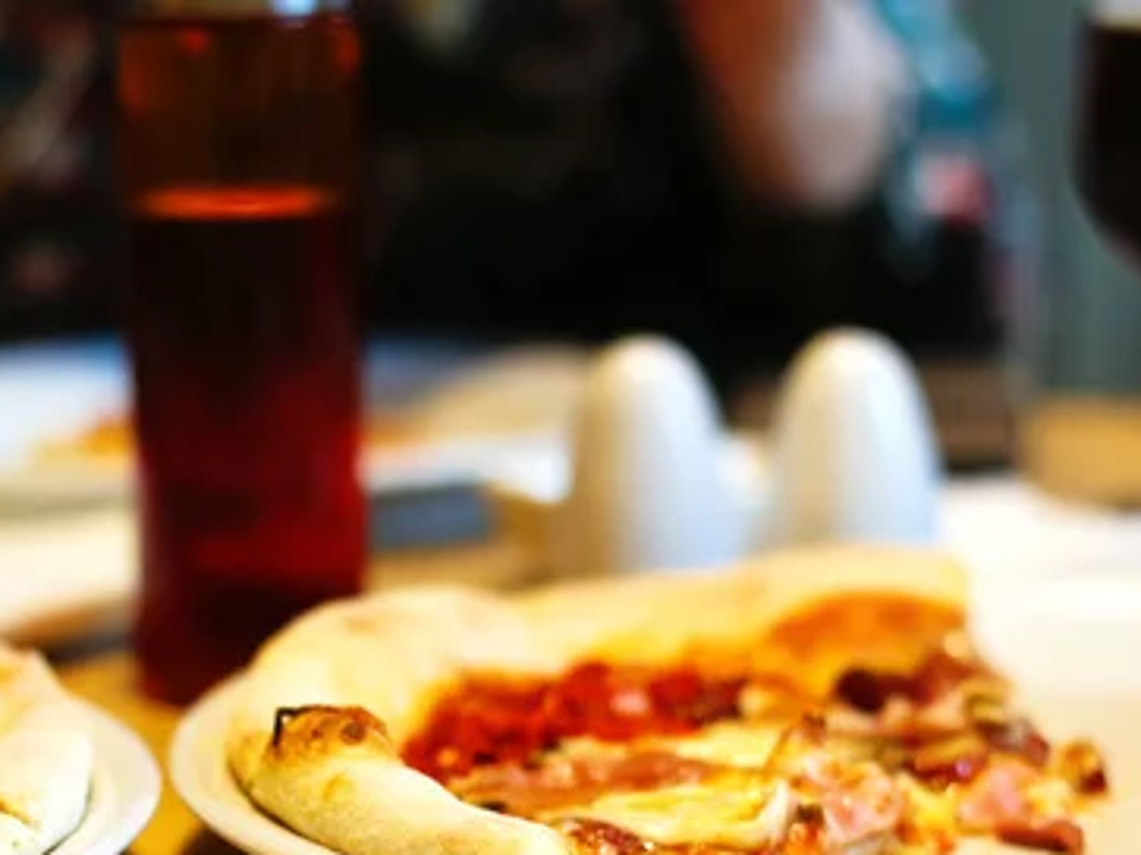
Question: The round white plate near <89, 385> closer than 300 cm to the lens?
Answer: Yep.

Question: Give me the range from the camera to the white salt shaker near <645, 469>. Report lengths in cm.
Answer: 109.9

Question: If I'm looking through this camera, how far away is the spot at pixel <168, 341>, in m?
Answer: 1.044

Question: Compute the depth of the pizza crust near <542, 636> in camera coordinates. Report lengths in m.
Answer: 1.009

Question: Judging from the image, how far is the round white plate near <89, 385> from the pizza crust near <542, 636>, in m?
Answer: 0.429

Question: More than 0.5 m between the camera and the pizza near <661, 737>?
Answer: Yep.

